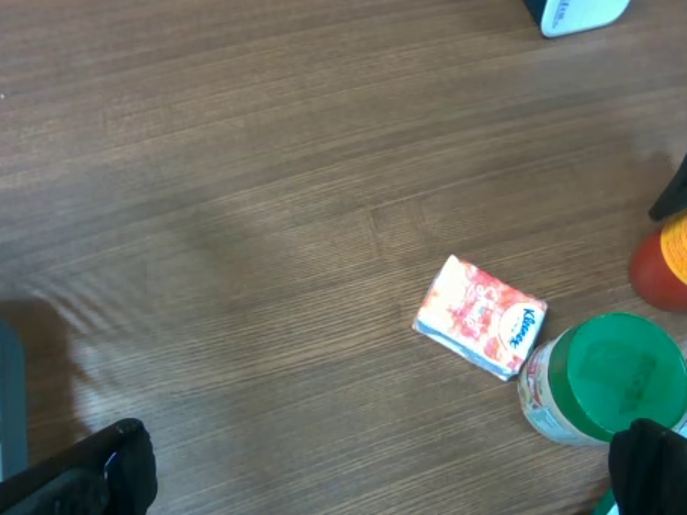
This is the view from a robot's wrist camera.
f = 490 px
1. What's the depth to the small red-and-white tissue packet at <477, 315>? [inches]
approximately 12.4 in
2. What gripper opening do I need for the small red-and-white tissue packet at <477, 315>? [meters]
approximately 0.074 m
